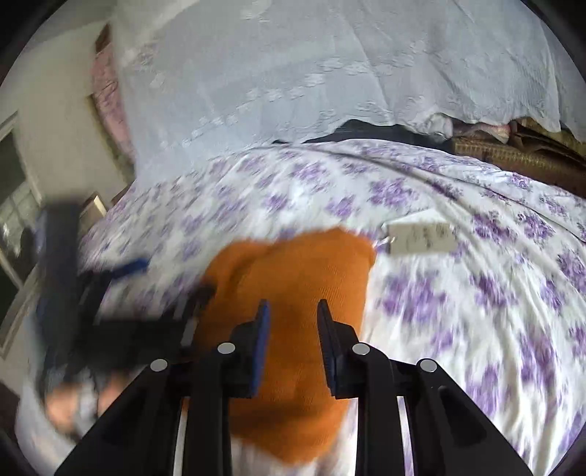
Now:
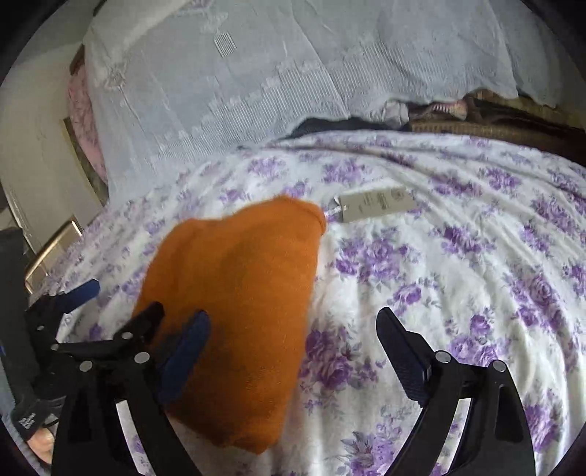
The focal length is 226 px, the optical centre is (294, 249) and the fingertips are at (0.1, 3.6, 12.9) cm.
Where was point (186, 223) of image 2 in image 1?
[237, 244]
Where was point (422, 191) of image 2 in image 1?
[464, 230]
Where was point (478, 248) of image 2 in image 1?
[504, 303]
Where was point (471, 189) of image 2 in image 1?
[508, 235]
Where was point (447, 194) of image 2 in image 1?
[487, 238]
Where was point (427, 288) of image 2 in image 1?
[458, 336]
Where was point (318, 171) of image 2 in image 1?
[364, 189]
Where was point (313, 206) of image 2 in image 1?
[364, 243]
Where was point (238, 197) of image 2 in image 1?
[284, 206]
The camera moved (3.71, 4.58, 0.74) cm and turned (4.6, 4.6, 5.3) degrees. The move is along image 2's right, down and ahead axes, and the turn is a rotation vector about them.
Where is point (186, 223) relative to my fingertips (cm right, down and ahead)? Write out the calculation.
Same point in image 1: (237, 244)
Lens distortion: small
With the camera's turn undone = (237, 244) rotated by (-4.6, -4.6, -5.3) degrees = (218, 269)
Disparity in y = 269 - 223 = 46 px
Pixels from centre = 269 - 249 = 20 px
Depth = (focal length * move down - pixels from centre * move ahead) / disparity = (226 * 4.58 - 20 * 0.74) / 46 = (1035.08 - 14.8) / 46 = 1020.28 / 46 = 22.2 cm
Right of the camera: about -11.6 cm
Down from the camera: about -2.8 cm
Offset = (right, down, depth) - fingertips = (-11.6, -2.8, 22.2) - (0.1, 3.6, 12.9) = (-11.7, -6.4, 9.3) cm
Between the fingers? no
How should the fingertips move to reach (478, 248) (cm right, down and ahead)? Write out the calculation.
Same point in image 1: (504, 303)
Lens distortion: too large to triangulate
Depth: about 14.9 cm
Right of the camera: about 16.1 cm
Down from the camera: about 0.0 cm
Offset = (right, down, depth) - fingertips = (16.1, 0.0, 14.9) - (0.1, 3.6, 12.9) = (16.0, -3.6, 2.0) cm
Between the fingers? no
